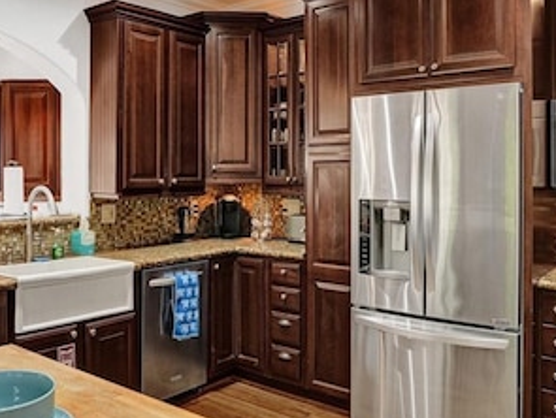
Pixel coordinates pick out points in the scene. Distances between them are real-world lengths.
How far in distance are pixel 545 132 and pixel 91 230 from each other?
108 inches

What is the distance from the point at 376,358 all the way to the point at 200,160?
1824 mm

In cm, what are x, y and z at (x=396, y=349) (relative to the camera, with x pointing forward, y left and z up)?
(322, -60, -71)

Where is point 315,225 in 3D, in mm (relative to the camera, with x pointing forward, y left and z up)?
(3712, -215, -89)

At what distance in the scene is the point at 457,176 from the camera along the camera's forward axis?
117 inches

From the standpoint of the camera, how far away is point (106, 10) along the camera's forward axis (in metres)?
3.65

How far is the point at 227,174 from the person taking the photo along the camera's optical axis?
14.1ft

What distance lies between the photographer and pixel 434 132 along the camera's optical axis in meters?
3.03

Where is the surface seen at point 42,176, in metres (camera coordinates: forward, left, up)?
(5.00, 2.04, 0.29)

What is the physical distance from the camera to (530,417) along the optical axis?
302 centimetres

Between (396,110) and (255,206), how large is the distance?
6.20 feet

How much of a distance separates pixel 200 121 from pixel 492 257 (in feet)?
7.18

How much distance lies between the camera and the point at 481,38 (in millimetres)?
2929

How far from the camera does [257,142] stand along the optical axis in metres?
4.35

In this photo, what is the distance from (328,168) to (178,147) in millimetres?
1090

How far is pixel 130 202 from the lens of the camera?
4.23 metres

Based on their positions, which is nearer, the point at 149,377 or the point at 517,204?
the point at 517,204

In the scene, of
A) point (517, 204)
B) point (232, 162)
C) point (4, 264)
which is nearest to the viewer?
point (517, 204)

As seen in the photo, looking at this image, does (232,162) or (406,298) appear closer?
(406,298)

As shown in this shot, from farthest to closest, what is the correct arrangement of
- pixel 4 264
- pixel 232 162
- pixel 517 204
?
pixel 232 162
pixel 4 264
pixel 517 204

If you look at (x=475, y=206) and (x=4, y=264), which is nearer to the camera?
(x=475, y=206)

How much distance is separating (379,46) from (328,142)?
670 mm

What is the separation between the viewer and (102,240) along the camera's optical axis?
4.02 meters
